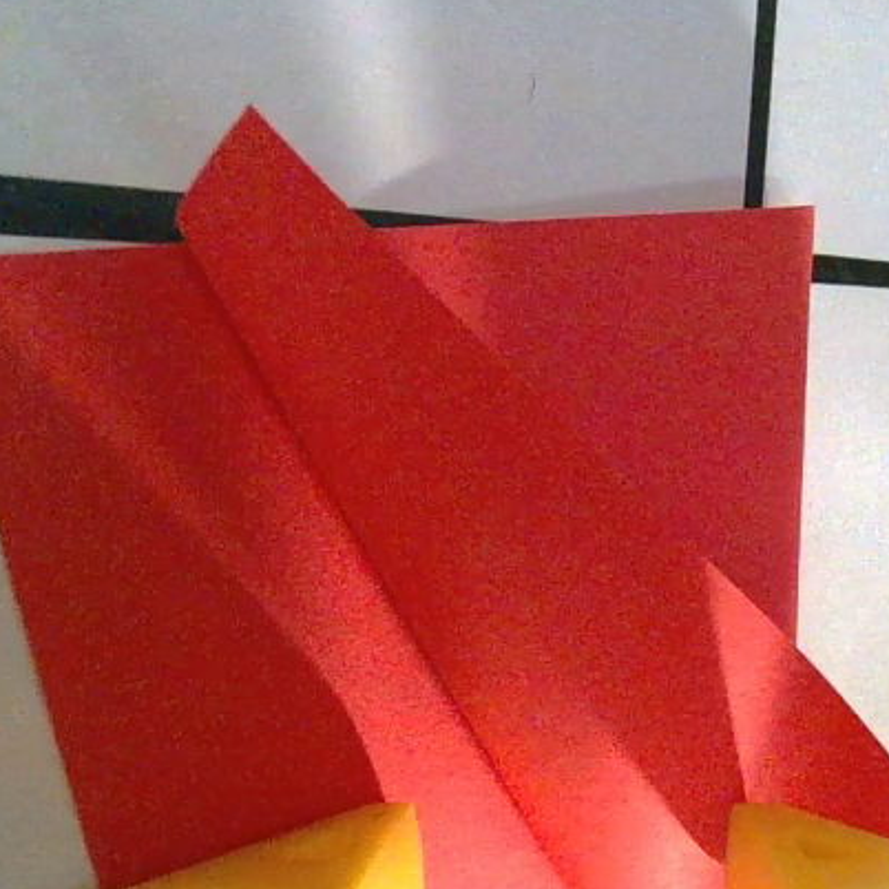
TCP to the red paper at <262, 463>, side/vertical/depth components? Left: 2.7 centimeters, then up: 4.3 centimeters, then forward: 0.1 centimeters.
